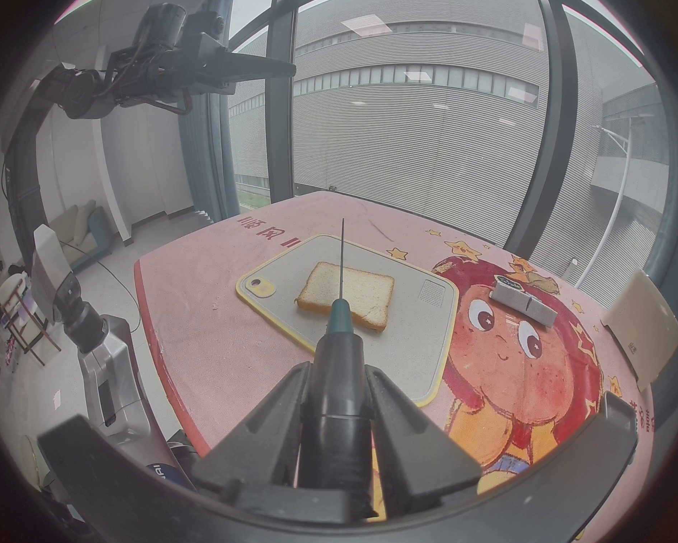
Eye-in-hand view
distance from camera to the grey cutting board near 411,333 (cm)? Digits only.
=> 18.5
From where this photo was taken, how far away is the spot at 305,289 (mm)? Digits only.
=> 209
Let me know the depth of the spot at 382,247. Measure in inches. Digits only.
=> 13.1
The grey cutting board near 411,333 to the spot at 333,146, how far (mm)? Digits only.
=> 1156
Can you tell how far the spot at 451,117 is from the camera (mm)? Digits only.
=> 572
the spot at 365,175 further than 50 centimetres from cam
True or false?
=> true
